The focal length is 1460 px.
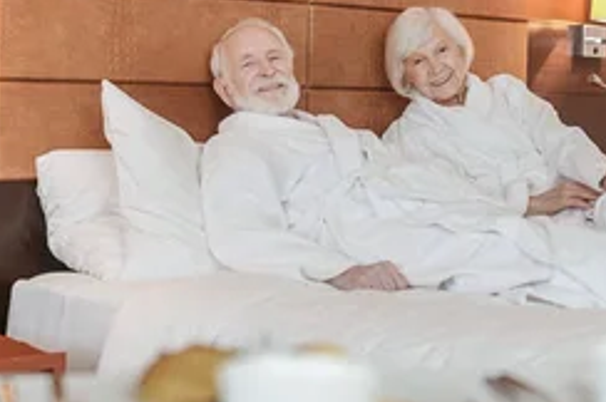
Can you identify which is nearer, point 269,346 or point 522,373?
point 269,346

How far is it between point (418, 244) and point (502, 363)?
2.85ft

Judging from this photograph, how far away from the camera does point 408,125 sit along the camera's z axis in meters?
4.04

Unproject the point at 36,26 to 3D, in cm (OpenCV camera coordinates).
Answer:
(-62, -41, 338)

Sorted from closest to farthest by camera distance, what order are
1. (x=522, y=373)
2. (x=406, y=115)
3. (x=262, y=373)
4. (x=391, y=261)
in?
(x=262, y=373), (x=522, y=373), (x=391, y=261), (x=406, y=115)

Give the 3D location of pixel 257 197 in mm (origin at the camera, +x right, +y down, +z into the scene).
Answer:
(-106, -9, 3385)

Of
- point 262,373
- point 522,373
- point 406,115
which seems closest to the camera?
point 262,373

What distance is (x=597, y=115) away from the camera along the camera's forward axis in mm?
5031

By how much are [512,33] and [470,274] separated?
1.68 meters

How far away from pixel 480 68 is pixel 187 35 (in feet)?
3.98

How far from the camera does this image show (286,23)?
13.0 ft

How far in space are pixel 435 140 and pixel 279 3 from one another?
22.3 inches

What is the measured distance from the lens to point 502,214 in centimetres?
351

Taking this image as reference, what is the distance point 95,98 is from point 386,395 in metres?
2.43

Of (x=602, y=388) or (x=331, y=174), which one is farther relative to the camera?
(x=331, y=174)

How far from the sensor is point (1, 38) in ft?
10.9

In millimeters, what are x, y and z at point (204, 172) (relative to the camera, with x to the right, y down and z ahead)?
(-228, -67, 3401)

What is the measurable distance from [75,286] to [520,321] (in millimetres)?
1041

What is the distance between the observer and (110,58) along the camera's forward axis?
11.6 feet

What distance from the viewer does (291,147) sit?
11.6 ft

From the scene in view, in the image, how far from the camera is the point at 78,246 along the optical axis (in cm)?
333

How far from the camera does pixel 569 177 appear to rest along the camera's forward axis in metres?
4.05

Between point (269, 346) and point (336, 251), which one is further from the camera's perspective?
point (336, 251)
